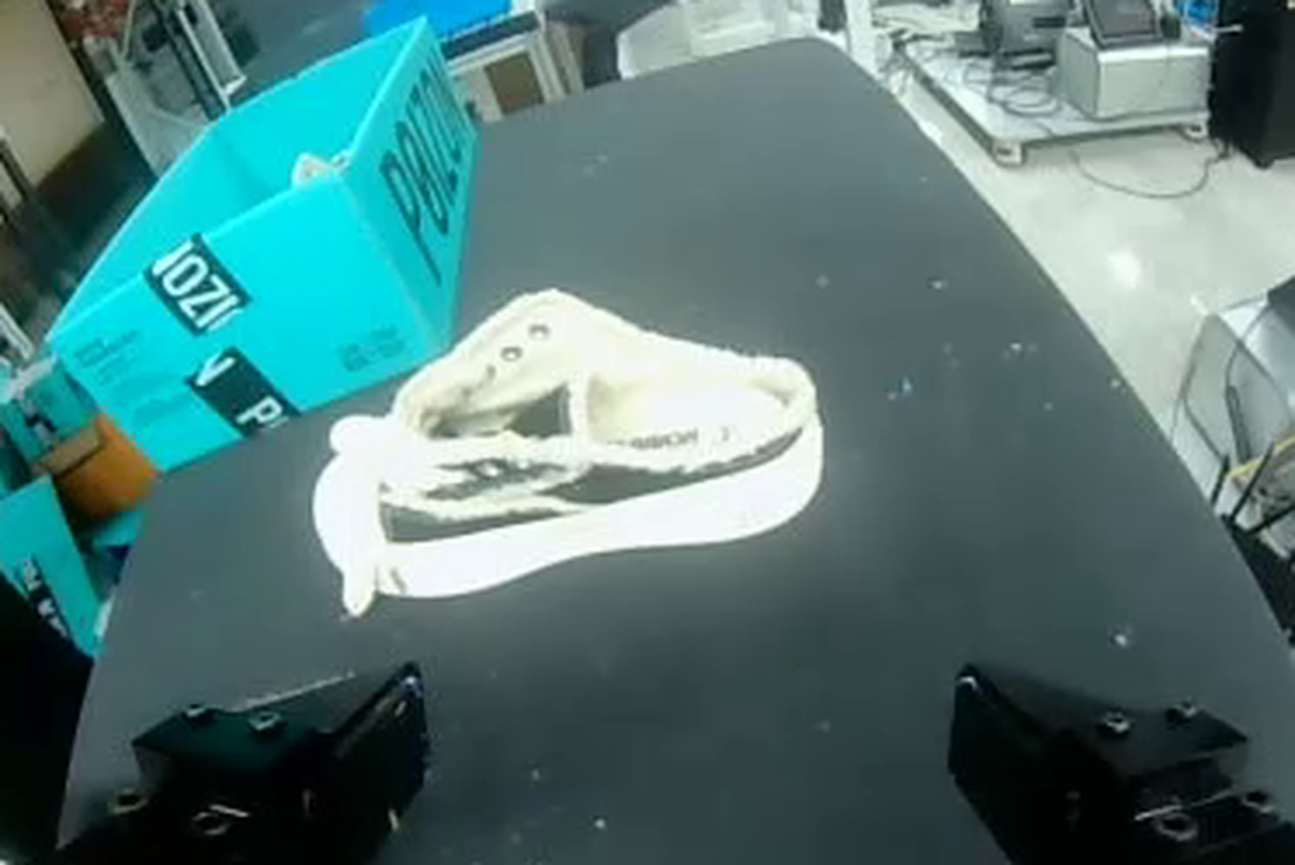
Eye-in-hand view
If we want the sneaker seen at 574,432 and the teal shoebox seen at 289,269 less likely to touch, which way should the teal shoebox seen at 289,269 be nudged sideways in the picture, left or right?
left
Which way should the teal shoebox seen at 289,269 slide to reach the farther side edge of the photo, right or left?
right
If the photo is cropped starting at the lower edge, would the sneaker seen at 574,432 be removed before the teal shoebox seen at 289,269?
yes
